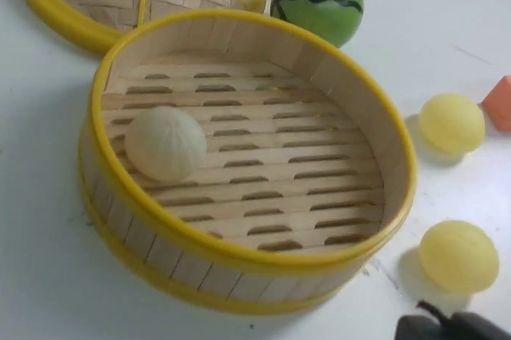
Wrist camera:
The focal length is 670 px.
Query: depth of the basket at pixel x=272, y=180
Give it in millimeters. Roughly is fine.
Result: The camera sees the basket at pixel x=272, y=180 at a depth of 450 mm.
Query: Tell me the width of the basket at pixel x=272, y=180 in the real world. Give it in millimeters. Roughly is fine.
Result: Width-wise, the basket at pixel x=272, y=180 comes in at 210 mm.
